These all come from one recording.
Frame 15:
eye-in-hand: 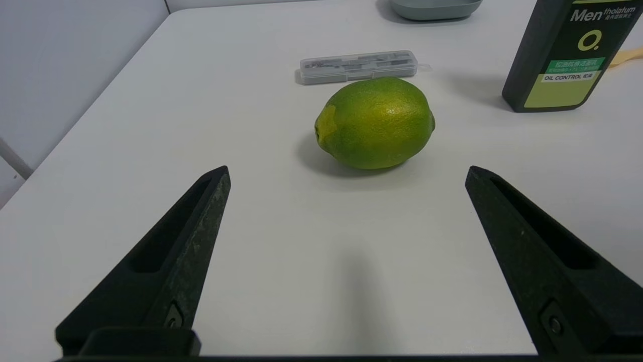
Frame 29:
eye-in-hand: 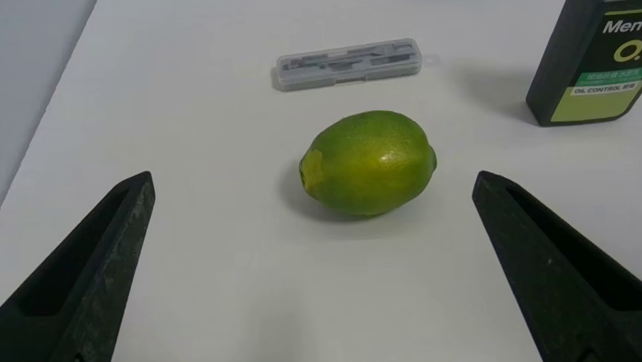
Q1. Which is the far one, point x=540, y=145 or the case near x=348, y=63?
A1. Farther: the case near x=348, y=63

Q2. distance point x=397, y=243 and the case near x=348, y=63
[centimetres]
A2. ~17.9 cm

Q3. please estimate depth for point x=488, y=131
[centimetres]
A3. It's about 34.9 cm away.

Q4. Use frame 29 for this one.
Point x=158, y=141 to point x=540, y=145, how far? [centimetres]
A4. That's roughly 29.9 cm.

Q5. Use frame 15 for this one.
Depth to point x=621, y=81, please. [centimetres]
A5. Maybe 32.1 cm.

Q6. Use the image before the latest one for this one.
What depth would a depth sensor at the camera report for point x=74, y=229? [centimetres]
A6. Around 22.6 cm.

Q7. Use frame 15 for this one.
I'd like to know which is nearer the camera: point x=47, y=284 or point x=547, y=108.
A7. It's point x=47, y=284.

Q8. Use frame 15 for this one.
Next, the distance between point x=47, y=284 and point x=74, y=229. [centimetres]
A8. That's roughly 4.1 cm.

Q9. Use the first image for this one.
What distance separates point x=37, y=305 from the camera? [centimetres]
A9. Its depth is about 18.8 cm.

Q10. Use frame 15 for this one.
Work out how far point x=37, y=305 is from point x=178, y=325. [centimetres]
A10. That's roughly 17.6 cm.

